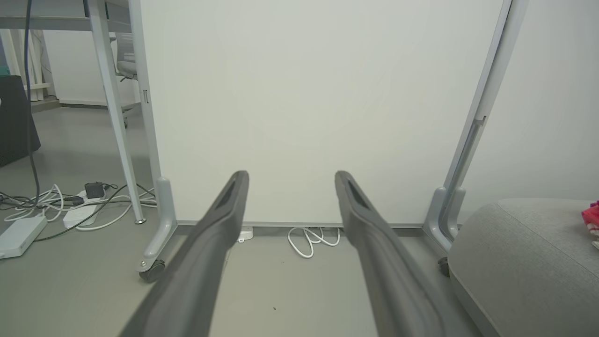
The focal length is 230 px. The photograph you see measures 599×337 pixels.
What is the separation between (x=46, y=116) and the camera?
7.388 feet

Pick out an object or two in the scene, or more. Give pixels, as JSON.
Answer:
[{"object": "power strip", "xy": [21, 232]}]

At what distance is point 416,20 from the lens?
607 mm

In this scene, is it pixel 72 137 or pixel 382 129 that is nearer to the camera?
pixel 382 129

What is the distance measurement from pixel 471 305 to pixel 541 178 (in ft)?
2.126

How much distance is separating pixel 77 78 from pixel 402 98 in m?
3.590

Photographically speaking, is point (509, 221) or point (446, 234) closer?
point (509, 221)

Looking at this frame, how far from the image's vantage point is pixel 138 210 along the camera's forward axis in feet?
2.857

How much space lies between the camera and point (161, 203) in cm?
74.1

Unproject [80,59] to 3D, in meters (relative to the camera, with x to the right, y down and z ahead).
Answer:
(-2.535, -1.185, 2.524)

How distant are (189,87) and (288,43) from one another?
0.299 m

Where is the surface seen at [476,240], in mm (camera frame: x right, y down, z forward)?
(441, 196, 555)

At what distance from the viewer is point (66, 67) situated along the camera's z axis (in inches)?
100.06

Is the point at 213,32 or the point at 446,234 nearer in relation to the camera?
the point at 213,32

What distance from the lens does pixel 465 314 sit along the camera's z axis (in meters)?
0.623

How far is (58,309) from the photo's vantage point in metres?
0.543

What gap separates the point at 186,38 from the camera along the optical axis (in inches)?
23.04

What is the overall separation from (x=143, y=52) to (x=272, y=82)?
1.138 feet
